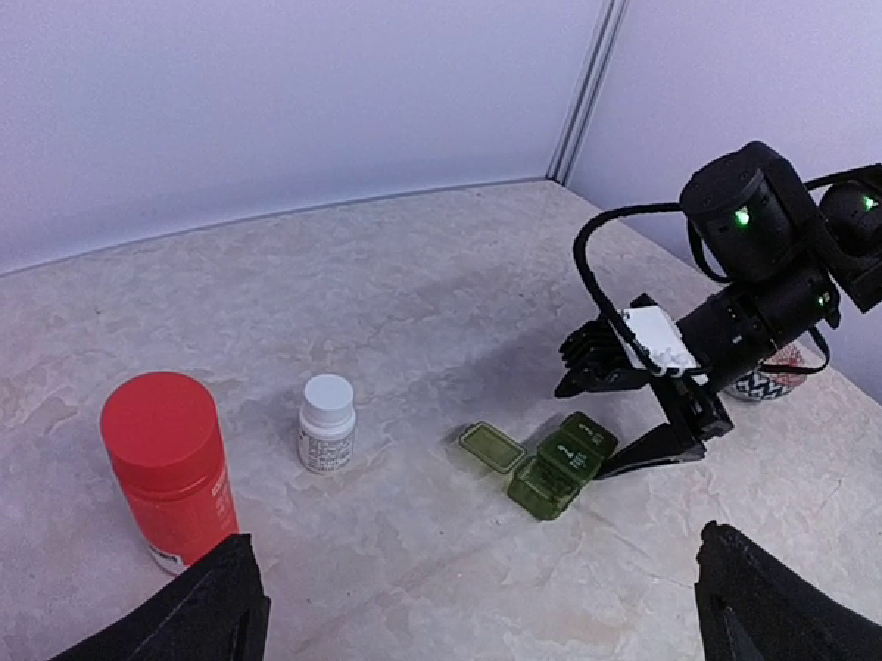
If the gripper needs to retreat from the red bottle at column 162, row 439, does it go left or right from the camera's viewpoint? right
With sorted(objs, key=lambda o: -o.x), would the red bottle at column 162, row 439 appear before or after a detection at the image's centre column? after
